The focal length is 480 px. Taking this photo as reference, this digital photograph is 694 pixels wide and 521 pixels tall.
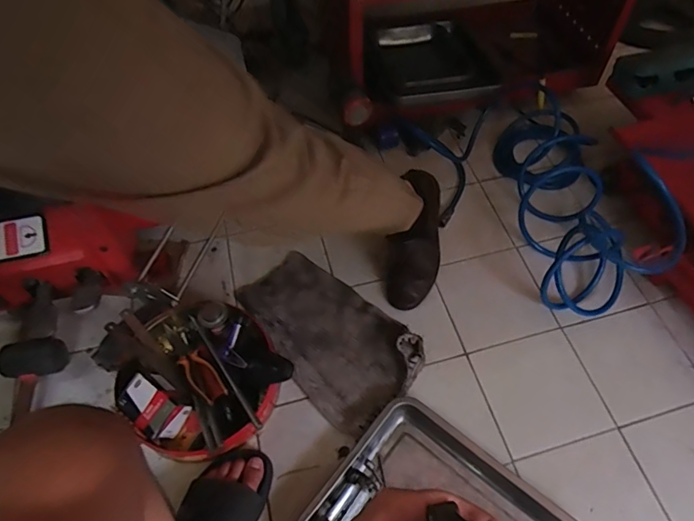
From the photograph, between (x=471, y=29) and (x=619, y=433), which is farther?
(x=471, y=29)

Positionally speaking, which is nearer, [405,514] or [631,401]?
[405,514]

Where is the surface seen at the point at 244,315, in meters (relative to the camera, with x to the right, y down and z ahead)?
(-0.182, 0.098, 0.868)

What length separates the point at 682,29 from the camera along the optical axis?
1.445m

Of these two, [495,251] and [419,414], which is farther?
[495,251]

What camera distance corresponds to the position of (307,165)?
1.510 feet

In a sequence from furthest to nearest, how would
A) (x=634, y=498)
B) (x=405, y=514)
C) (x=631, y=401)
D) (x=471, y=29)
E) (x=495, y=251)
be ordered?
(x=471, y=29) → (x=495, y=251) → (x=631, y=401) → (x=634, y=498) → (x=405, y=514)

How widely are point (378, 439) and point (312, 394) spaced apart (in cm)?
14.1

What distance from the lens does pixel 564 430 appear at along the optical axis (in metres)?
0.802

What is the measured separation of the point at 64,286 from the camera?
0.917 meters

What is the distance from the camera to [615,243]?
0.903 meters

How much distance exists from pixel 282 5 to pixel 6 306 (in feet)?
3.161

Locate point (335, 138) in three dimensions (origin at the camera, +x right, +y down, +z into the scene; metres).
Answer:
(-0.012, -0.129, 0.515)

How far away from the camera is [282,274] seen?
1001mm

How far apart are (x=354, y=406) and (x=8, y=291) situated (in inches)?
26.99

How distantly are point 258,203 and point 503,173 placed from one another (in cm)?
85.6

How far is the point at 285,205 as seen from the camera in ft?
1.523

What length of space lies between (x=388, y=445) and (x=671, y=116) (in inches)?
34.84

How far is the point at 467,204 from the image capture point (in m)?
1.093

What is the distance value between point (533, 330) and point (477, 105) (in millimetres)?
615

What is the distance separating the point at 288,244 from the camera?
103.1 cm

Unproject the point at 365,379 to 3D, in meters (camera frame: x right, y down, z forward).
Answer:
(0.034, 0.212, 0.862)

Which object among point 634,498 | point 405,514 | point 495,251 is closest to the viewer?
point 405,514
